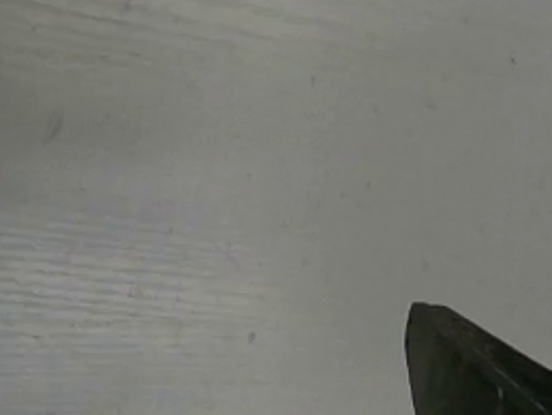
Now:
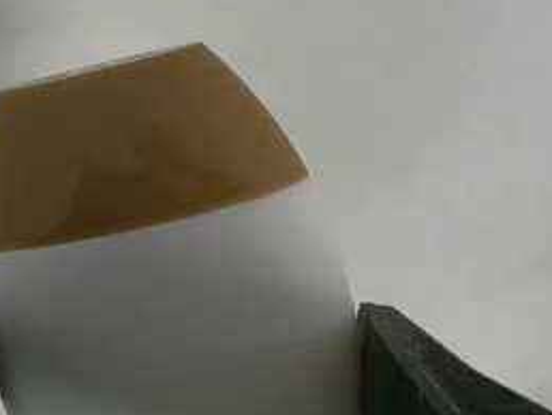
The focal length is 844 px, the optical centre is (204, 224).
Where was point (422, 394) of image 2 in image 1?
on the gripper
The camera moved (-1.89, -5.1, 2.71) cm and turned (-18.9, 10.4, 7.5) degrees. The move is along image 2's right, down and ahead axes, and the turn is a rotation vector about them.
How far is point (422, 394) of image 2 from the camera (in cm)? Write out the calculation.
Same point in image 1: it moves with the camera, so can't triangulate
Depth ≈ 10.1 cm
